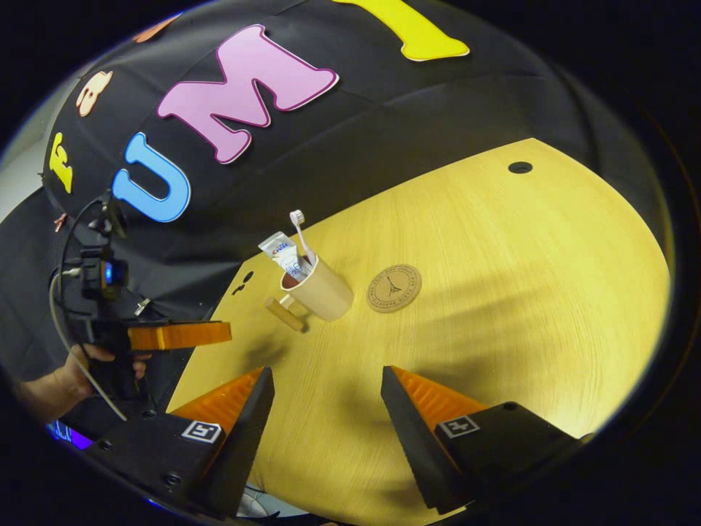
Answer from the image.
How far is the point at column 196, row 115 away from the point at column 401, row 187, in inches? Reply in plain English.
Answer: The actual distance between the point at column 196, row 115 and the point at column 401, row 187 is close to 22in.
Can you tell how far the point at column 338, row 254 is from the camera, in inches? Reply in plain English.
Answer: The depth of the point at column 338, row 254 is 20in.
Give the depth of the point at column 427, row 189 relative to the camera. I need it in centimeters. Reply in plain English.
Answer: The distance between the lens and the point at column 427, row 189 is 49cm.
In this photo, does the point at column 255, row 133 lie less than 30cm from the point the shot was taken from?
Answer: No
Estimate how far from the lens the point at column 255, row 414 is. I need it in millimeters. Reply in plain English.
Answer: The distance from the camera to the point at column 255, row 414 is 88mm.
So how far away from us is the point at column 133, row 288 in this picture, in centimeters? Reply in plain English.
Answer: The camera is separated from the point at column 133, row 288 by 80cm.
